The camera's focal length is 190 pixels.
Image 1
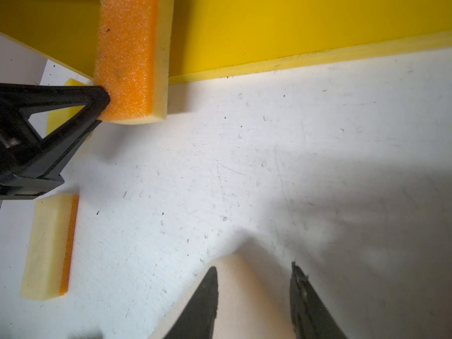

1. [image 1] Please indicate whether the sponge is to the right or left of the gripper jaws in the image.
left
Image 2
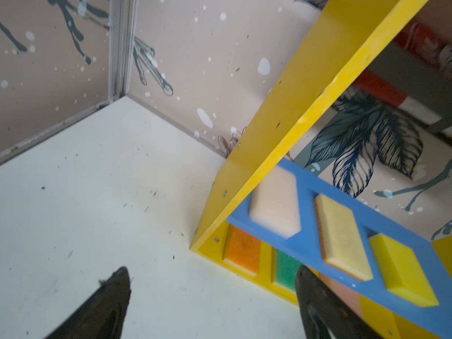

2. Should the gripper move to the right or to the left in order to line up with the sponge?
right
